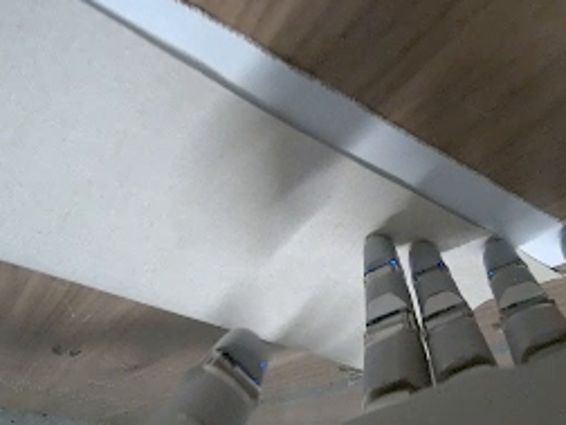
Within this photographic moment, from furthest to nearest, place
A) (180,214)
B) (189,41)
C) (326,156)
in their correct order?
(180,214) > (326,156) > (189,41)

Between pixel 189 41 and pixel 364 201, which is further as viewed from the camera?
pixel 364 201

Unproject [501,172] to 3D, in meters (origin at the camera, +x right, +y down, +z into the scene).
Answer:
(0.072, -0.012, 0.153)

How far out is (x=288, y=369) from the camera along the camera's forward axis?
0.418 metres

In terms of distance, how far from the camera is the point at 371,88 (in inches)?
5.32

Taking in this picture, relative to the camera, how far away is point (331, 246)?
200 millimetres

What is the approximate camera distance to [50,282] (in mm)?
307

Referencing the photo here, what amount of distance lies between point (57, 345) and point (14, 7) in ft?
1.168

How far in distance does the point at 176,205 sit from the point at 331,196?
59mm

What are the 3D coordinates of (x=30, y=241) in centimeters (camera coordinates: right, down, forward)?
(-10.6, 1.3, 24.4)

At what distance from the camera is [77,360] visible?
0.477 meters

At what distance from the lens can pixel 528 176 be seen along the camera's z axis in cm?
15.2

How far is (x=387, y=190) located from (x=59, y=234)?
5.67 inches

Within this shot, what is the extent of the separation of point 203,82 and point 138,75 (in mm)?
17

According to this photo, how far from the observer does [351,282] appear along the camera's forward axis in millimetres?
216

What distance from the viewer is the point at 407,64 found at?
4.93 inches

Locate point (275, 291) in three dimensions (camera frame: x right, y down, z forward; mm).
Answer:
(-2, 34, 238)

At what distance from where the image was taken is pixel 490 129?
138 millimetres

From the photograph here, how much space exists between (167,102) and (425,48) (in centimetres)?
7.5

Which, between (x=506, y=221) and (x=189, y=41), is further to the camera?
(x=506, y=221)

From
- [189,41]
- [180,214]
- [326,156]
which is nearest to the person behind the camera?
[189,41]

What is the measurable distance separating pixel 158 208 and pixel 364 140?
3.47 inches

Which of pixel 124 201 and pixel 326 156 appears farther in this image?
pixel 124 201
